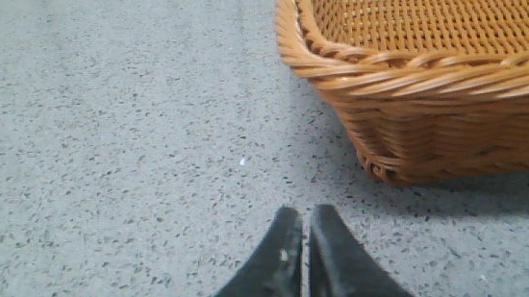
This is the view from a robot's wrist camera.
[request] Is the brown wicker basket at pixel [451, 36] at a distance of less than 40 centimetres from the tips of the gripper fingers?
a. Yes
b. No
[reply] a
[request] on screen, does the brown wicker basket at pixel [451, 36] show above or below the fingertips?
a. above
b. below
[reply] a
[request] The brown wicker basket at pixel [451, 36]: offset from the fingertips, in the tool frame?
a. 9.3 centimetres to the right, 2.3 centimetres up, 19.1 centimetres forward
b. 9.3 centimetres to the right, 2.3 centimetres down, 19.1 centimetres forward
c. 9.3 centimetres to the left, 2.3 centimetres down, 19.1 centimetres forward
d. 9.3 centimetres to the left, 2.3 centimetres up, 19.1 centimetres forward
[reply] a
